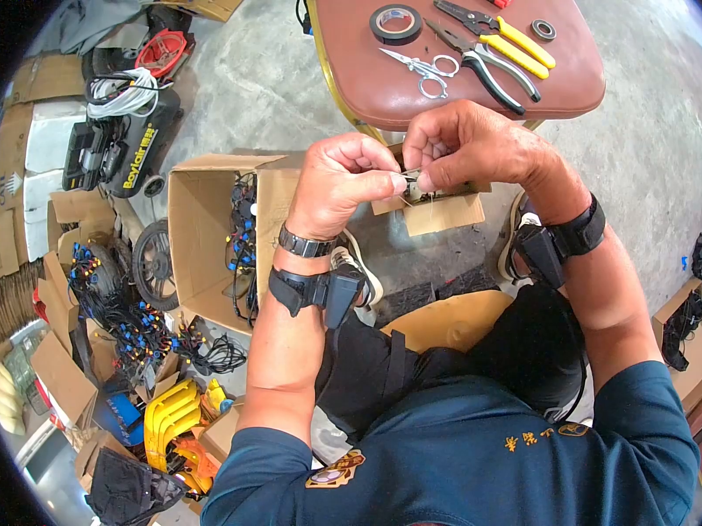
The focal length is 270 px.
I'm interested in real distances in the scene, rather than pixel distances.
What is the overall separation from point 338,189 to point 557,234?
8.16 inches

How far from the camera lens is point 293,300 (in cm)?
25.8

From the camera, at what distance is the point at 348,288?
0.272 metres

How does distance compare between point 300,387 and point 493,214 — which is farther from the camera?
point 493,214

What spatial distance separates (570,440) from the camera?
125 millimetres

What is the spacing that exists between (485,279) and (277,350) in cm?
53.5

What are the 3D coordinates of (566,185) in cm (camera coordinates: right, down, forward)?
(18.1, -6.9, 16.9)

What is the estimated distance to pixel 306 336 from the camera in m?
0.294

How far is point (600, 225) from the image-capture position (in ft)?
0.527

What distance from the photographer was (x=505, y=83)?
0.711ft

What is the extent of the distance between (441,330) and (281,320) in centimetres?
33.6

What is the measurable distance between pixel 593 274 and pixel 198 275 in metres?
0.930

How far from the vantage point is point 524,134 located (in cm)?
16.8

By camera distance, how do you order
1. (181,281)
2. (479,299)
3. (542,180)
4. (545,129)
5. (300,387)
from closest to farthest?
(542,180) < (300,387) < (479,299) < (545,129) < (181,281)

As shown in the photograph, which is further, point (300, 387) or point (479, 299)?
point (479, 299)

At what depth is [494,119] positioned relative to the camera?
0.173m

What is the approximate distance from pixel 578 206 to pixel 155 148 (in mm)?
1287

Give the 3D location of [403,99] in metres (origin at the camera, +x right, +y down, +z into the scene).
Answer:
(0.055, -0.187, 0.262)

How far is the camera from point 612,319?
170 mm

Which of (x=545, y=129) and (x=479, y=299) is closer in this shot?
(x=479, y=299)

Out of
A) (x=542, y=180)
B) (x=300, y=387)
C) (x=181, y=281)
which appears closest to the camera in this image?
(x=542, y=180)

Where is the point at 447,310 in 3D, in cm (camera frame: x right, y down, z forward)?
(19.0, 9.4, 50.4)

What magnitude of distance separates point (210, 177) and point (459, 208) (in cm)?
71.8
